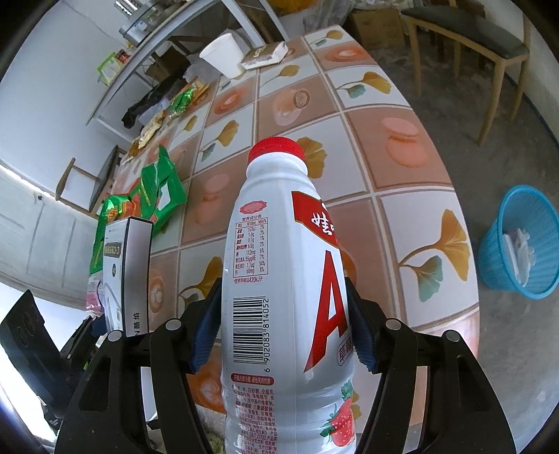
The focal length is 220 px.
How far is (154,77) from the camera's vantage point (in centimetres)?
120.2

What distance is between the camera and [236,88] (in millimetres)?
307

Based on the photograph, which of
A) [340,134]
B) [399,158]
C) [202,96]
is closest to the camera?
[399,158]

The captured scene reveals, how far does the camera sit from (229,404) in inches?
2.97

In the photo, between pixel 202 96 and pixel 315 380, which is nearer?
pixel 315 380

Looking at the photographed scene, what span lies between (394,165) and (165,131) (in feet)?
1.51

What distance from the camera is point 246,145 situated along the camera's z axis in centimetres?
22.7

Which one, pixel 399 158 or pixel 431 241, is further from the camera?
pixel 399 158

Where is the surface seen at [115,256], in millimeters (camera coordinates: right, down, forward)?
(-147, 24, 143)

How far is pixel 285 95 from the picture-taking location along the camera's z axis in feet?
0.77

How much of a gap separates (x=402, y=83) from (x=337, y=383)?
1.09 metres

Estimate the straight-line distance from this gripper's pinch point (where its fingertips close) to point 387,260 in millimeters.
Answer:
68

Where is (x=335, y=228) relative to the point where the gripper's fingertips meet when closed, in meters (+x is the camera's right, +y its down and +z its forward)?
(0.034, -0.037, 0.019)

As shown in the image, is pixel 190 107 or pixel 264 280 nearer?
pixel 264 280

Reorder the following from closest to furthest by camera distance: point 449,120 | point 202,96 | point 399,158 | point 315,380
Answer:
point 315,380 → point 399,158 → point 202,96 → point 449,120

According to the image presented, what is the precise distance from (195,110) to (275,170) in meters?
0.35

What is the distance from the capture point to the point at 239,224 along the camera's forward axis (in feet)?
0.35

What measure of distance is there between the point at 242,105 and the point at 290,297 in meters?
0.28

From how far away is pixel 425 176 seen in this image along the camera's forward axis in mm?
140

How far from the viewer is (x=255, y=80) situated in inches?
11.32

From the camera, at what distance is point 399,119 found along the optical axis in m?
0.16

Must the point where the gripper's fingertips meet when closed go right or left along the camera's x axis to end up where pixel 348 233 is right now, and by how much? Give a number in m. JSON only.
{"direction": "right", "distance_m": 0.043}

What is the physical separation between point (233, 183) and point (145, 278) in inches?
4.96

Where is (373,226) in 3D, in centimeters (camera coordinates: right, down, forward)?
(6.1, -0.1, 13.9)

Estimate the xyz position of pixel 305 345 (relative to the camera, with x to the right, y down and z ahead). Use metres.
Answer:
(0.008, 0.046, 0.076)

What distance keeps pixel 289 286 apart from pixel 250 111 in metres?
0.25

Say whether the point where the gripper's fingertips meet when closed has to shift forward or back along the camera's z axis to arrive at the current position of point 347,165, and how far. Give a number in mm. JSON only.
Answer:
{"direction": "forward", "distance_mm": 34}
